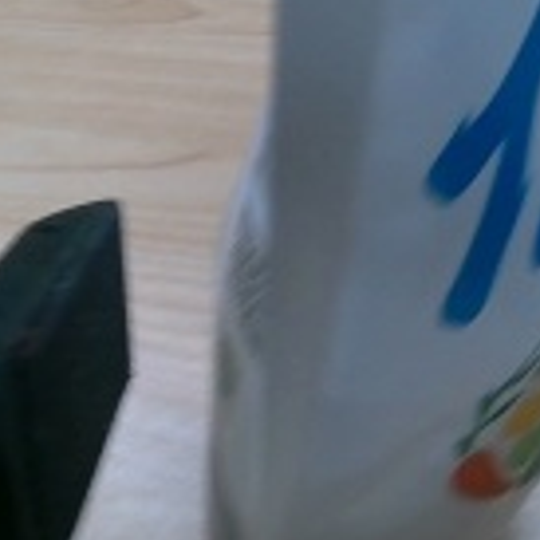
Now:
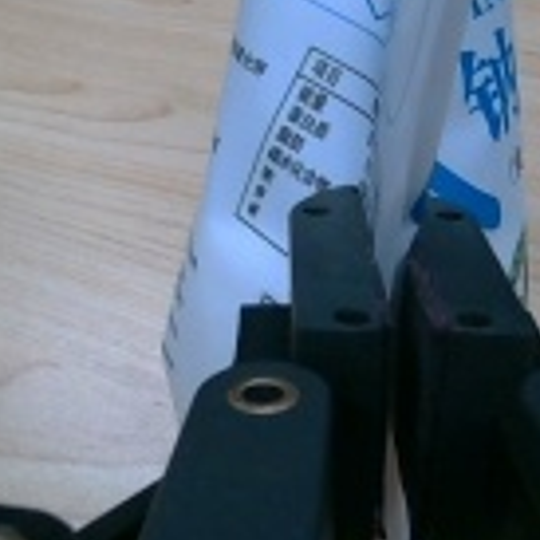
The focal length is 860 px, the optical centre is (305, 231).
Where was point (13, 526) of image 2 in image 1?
on the gripper
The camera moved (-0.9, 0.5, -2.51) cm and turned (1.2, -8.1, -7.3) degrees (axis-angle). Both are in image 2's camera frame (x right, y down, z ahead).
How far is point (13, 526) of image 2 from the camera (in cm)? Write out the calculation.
In image 1: it moves with the camera, so can't triangulate
Depth by eye ≈ 6.1 cm
